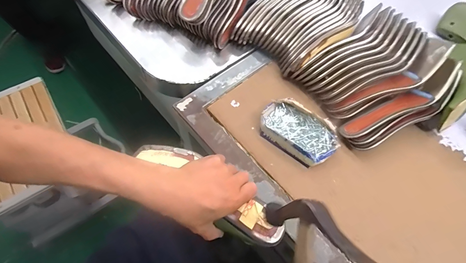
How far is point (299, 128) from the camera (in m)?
0.441
